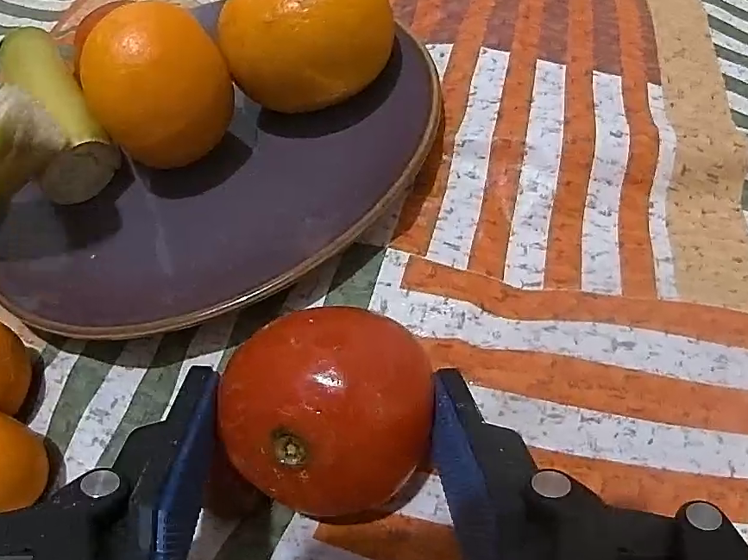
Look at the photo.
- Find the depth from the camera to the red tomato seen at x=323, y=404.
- 3.8in
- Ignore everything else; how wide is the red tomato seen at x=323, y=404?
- 1.7in
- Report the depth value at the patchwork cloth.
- 5.8in
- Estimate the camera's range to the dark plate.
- 6.9in
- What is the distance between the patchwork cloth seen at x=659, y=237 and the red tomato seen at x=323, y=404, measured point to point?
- 4.9in
